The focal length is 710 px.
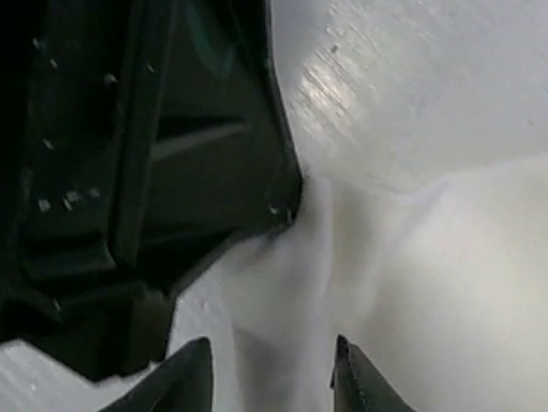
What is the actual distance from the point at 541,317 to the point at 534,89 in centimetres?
5.4

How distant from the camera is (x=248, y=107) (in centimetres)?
13.2

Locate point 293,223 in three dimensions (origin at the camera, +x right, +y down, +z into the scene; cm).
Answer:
(0.5, 0.4, 16.8)

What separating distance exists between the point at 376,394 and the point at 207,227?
0.04m

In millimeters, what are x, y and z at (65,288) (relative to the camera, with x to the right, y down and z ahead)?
(-25, 10, 84)

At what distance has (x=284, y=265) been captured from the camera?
0.17m

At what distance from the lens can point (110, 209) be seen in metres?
0.09

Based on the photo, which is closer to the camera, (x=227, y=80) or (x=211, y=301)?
(x=227, y=80)

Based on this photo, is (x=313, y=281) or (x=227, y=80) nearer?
(x=227, y=80)

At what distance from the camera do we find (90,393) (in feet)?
0.56

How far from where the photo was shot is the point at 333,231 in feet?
0.55

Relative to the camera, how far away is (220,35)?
11.7cm

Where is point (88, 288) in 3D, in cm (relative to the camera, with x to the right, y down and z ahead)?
(-2.3, 1.0, 8.7)

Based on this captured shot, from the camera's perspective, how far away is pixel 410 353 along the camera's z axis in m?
0.17

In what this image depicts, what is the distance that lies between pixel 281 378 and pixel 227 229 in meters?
0.05

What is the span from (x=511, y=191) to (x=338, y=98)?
0.05m

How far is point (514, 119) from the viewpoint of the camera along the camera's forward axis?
16.6cm

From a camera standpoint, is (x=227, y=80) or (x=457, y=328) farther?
(x=457, y=328)

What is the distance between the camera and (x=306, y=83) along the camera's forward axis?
0.17 meters

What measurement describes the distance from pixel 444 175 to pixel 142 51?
10.1 centimetres

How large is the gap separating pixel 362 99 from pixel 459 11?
3.0 cm
